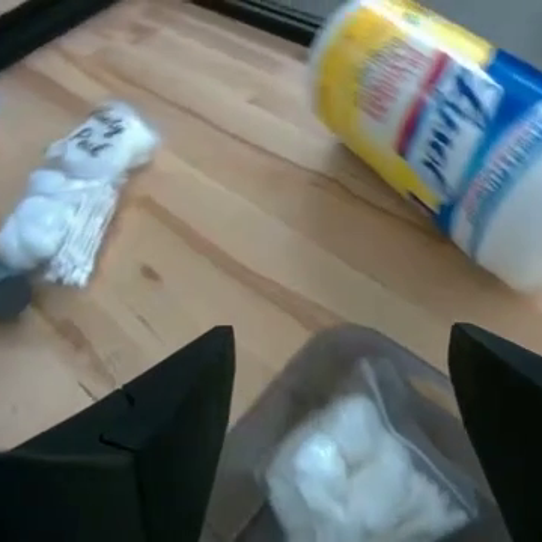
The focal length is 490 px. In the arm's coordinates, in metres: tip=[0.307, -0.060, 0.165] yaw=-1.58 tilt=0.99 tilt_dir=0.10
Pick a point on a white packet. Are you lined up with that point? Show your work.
White packet: at (357, 462)
Where the gripper would land if it went straight down: (381, 486)
Error right in the picture ≈ -0.009 m
Error up in the picture ≈ 0.009 m
Picture right, in the arm's axes = (cos(yaw), sin(yaw)) = (cos(-1.58), sin(-1.58)) = (-0.009, -1.000)
Picture up, in the arm's axes = (-sin(yaw), cos(yaw)) = (1.000, -0.009)
Move = error right · picture right + error up · picture up = -0.009 · (-0.009, -1.000) + 0.009 · (1.000, -0.009) = (0.009, 0.009) m
Goal = tip + move = (0.307, -0.060) + (0.009, 0.009) = (0.316, -0.051) m
Distance to move = √(0.009² + 0.009²) = 0.013 m
Lined up (within 0.02 m)? 0.013 < 0.02, so yes
